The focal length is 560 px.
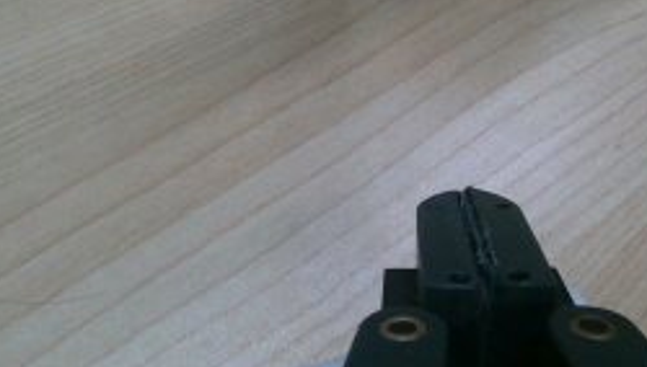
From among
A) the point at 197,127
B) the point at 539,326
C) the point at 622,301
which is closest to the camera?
the point at 539,326

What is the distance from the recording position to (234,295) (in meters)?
0.128

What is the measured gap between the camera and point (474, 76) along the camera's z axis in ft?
0.485

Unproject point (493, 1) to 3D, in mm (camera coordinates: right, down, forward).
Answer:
(49, -52, 157)

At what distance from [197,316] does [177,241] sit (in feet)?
0.060

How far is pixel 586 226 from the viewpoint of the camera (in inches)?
5.13

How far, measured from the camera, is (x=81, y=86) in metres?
0.151

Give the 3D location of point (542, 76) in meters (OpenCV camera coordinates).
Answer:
(0.059, -0.029, 0.147)

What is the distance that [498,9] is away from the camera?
0.156 meters

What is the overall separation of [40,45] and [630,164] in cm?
15.5

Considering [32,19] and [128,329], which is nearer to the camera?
[128,329]

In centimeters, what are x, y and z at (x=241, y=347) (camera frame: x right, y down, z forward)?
(-1.7, 3.6, 12.4)

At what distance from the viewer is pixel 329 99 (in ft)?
0.482

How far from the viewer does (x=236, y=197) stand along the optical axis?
13.8 cm

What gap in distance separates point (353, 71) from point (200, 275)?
2.54 inches

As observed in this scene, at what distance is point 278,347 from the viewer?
0.405 feet

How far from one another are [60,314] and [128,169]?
3.6 cm

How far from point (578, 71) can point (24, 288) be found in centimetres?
14.6

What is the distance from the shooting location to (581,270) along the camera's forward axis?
0.126 metres

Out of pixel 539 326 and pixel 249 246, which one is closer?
pixel 539 326

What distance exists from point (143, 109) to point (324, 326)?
0.071m

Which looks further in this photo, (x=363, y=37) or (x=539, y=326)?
(x=363, y=37)

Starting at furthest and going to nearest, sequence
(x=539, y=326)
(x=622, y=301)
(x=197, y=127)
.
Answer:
1. (x=197, y=127)
2. (x=622, y=301)
3. (x=539, y=326)
